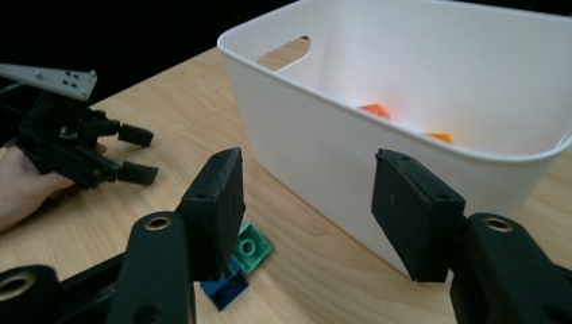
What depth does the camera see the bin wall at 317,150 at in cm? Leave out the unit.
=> 21.7
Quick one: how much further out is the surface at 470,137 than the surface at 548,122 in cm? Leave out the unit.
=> 6.3
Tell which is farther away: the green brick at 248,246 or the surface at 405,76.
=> surface at 405,76
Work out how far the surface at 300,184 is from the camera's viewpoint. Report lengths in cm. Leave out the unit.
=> 27.8
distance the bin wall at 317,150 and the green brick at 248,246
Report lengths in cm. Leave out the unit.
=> 10.8
